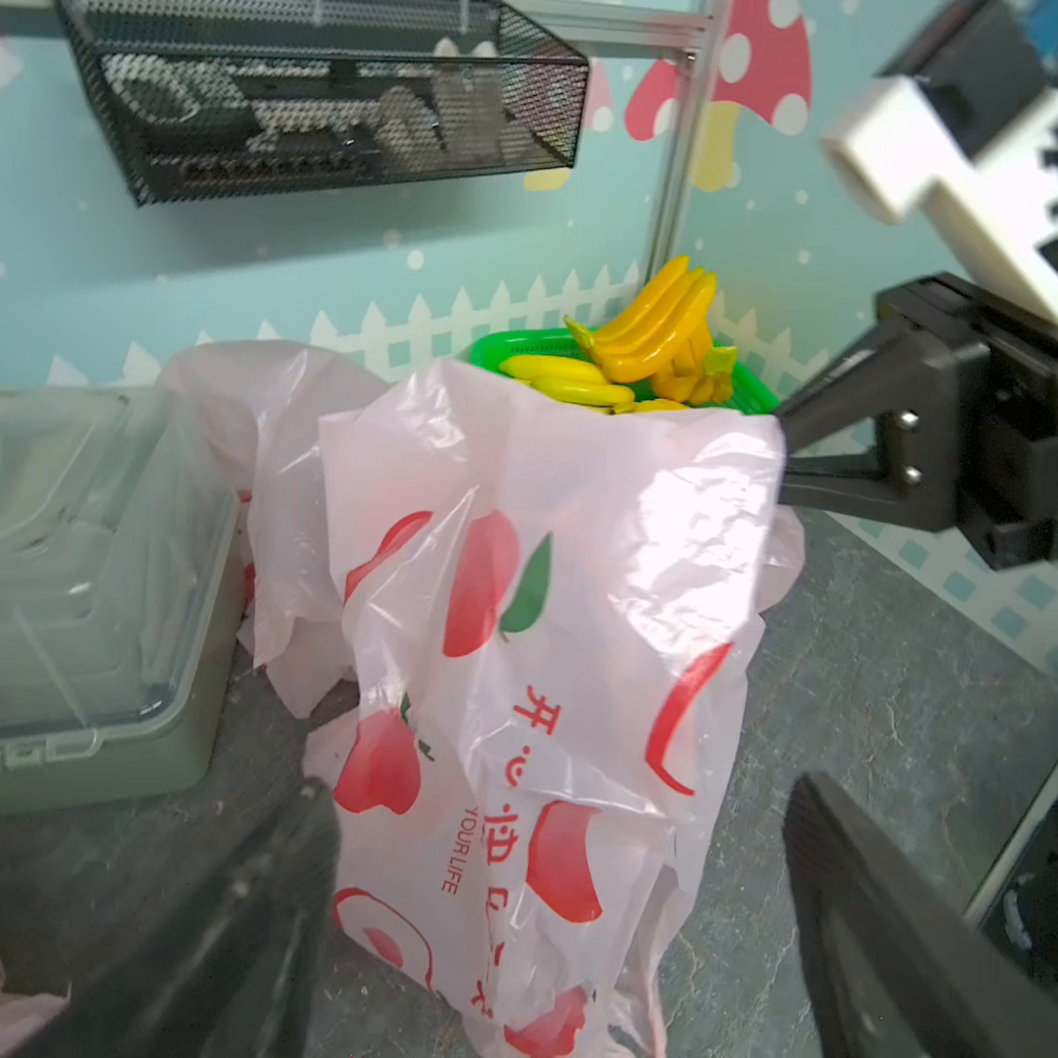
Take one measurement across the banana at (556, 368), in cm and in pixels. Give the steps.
Real size ≈ 13.6 cm
Opposite edges: (500, 366), (600, 371)
Apparent size = sqrt((600 - 500)^2 + (371 - 366)^2) = 100 px
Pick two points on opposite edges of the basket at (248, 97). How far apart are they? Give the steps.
Real size ≈ 37.2 cm
Opposite edges: (89, 102), (584, 102)
Apparent size = 584 - 89 = 495 px
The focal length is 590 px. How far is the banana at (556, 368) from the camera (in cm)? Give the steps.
Depth = focal length * real size / apparent size = 590 * 13.6 / 100 = 80.2 cm
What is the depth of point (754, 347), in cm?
85.8
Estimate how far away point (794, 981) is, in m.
0.395
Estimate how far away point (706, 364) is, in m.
0.812
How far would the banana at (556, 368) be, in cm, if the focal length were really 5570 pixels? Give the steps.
Depth = focal length * real size / apparent size = 5570 * 13.6 / 100 = 757.5 cm
